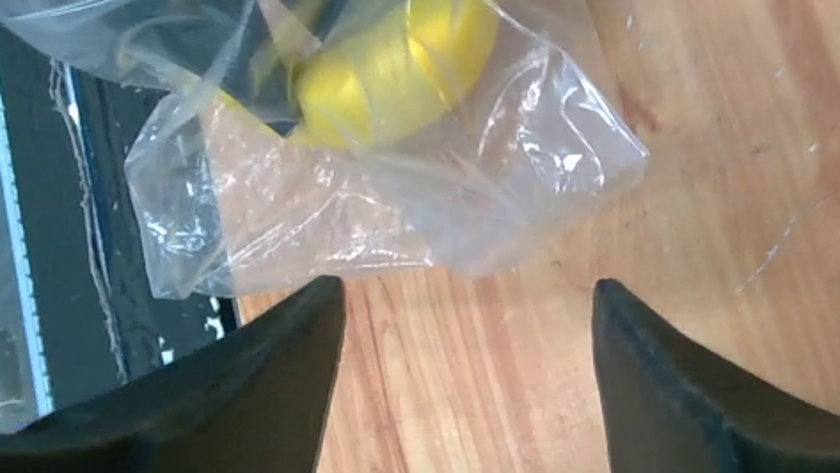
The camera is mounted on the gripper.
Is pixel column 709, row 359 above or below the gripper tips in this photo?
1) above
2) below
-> 2
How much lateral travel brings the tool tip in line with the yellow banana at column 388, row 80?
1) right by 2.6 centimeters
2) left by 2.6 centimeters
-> 2
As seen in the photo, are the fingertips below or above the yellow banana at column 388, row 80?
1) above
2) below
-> 2
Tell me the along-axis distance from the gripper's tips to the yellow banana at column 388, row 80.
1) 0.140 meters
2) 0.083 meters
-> 2
